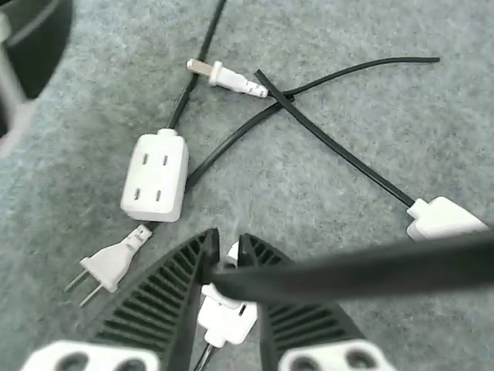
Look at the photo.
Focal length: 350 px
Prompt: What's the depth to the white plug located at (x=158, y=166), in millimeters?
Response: about 203 millimeters

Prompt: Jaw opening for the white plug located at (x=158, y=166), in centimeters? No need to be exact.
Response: about 3 centimeters

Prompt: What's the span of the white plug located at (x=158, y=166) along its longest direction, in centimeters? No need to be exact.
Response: about 6 centimeters

